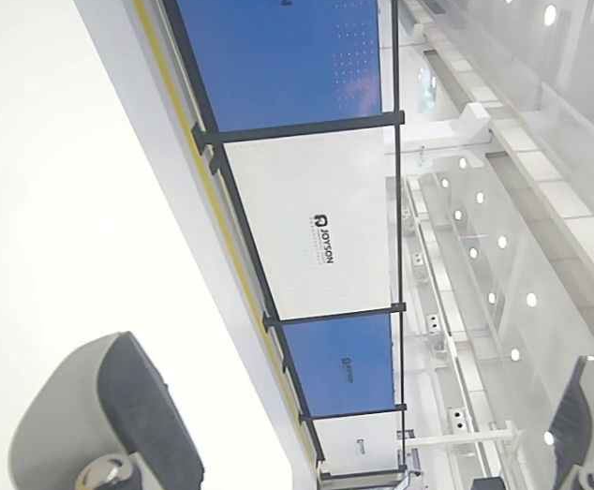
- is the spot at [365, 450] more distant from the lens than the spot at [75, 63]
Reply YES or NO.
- YES.
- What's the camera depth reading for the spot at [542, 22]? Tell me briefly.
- 4.55 m.
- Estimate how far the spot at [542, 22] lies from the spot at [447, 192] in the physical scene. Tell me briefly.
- That's roughly 2.07 m.
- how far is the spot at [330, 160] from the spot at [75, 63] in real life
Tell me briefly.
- approx 1.35 m
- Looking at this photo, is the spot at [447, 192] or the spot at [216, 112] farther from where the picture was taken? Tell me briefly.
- Looks like the spot at [447, 192].
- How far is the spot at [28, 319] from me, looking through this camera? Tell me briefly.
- Looks like 0.27 m.
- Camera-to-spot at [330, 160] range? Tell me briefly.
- Around 1.67 m.
